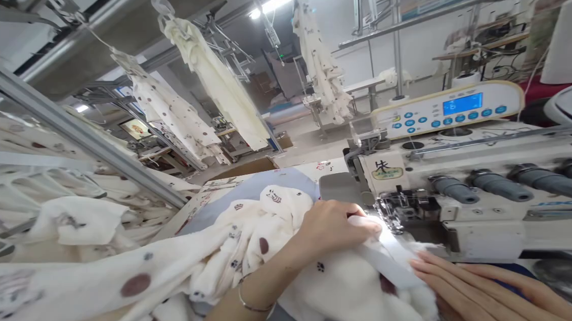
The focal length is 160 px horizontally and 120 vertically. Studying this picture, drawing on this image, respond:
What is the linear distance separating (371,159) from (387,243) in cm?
14.6

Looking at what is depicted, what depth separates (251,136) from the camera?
44.92 inches

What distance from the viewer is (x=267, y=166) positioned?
1314 mm

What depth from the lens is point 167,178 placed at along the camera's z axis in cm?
82.0

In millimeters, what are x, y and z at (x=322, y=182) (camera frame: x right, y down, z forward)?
(87, 69, 389)

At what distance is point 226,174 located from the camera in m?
1.339

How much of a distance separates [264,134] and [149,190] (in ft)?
2.615

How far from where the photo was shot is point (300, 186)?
56.4 centimetres

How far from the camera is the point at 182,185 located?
0.882m

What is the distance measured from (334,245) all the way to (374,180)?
0.114m

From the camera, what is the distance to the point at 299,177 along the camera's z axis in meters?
0.642

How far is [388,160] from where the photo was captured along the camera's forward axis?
0.663 ft

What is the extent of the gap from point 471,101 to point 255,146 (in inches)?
42.79

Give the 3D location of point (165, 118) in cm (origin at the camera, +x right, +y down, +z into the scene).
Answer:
(-91.2, -43.1, 114.7)

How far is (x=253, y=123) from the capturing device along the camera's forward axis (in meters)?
1.098

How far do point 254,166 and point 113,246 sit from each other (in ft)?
3.401

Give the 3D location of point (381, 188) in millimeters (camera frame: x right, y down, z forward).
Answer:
(125, 49, 218)
